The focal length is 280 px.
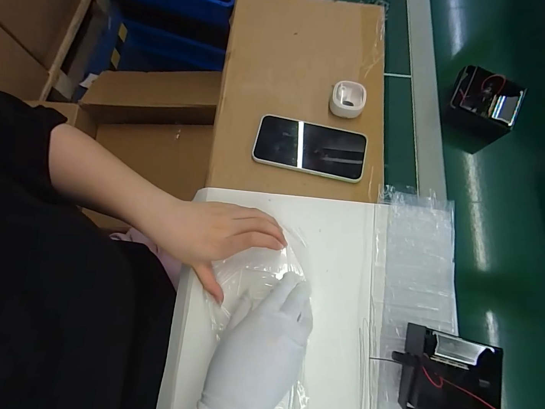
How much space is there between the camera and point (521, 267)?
0.770 m

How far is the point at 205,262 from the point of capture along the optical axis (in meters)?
0.341

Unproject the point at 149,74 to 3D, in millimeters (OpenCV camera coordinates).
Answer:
(-422, -445, 974)

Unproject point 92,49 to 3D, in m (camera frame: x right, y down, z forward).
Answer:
(-0.965, -0.828, 1.527)

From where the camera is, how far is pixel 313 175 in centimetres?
40.2

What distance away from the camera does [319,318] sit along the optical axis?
0.361 m

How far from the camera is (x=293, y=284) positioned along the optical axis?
0.351m

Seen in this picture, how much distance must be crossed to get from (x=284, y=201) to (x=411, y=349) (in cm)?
23.1

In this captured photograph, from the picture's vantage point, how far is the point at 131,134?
37.77 inches

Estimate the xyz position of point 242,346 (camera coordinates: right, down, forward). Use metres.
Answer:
(-0.029, 0.133, 0.268)

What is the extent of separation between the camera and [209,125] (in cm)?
95.5

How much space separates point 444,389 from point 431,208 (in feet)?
0.702

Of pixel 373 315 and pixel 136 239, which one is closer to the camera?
pixel 373 315

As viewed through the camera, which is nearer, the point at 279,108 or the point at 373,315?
the point at 373,315

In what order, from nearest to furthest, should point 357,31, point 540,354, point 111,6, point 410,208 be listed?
point 410,208 → point 357,31 → point 540,354 → point 111,6

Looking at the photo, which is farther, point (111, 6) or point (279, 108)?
point (111, 6)

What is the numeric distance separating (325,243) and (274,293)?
103 mm

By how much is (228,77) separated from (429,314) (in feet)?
1.422

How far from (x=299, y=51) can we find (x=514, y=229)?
0.729 metres

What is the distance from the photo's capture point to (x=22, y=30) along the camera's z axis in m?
1.124

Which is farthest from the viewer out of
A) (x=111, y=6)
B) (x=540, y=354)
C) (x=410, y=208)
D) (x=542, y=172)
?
(x=111, y=6)

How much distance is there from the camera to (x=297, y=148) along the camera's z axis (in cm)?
40.7

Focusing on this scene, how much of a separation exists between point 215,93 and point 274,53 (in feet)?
1.588
